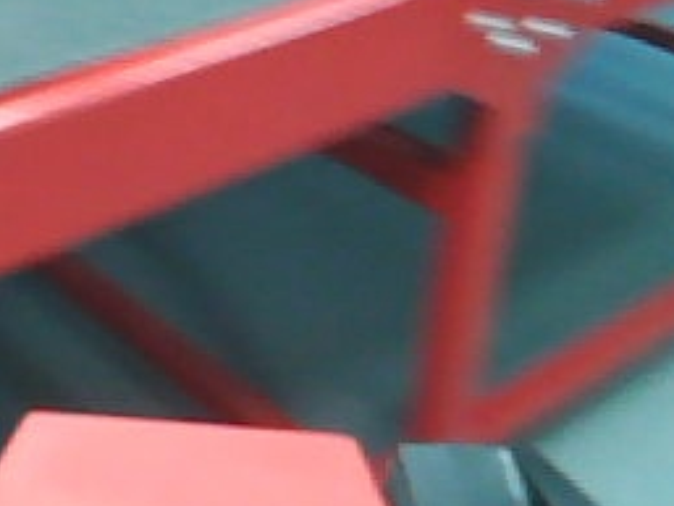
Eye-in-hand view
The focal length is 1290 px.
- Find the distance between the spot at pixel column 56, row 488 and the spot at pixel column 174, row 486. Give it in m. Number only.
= 0.010
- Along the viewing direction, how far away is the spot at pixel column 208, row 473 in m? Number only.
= 0.112
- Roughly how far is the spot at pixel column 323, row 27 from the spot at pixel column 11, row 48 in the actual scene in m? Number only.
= 0.204
